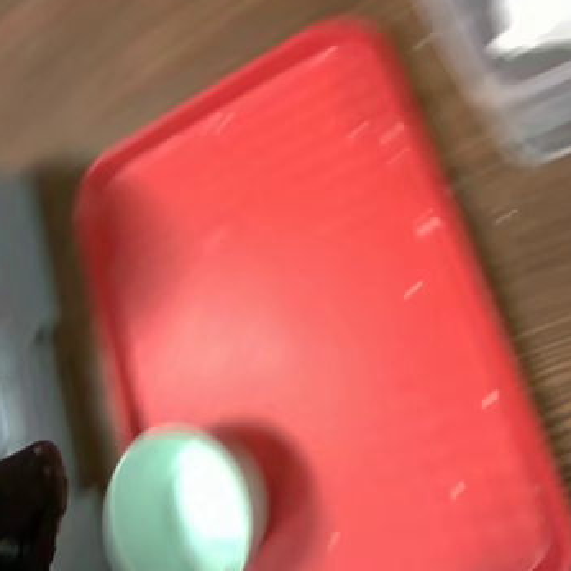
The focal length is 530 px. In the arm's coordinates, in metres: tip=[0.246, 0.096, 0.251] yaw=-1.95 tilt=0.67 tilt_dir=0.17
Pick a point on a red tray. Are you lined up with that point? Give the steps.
Red tray: pixel (301, 324)
Where the gripper would land, going straight down: (478, 379)
Error right in the image ≈ -0.123 m
Error up in the image ≈ 0.037 m
Image right, in the arm's axes = (cos(yaw), sin(yaw)) = (cos(-1.95), sin(-1.95)) = (-0.370, -0.929)
Image up, in the arm's axes = (-sin(yaw), cos(yaw)) = (0.929, -0.370)
Move = error right × image right + error up × image up = -0.123 × (-0.370, -0.929) + 0.037 × (0.929, -0.370) = (0.080, 0.101) m
Target = tip + move = (0.246, 0.096) + (0.080, 0.101) = (0.326, 0.197) m
Length of the move = √(0.080² + 0.101²) = 0.129 m
Lined up (within 0.02 m)? 0.129 ≥ 0.02, so no
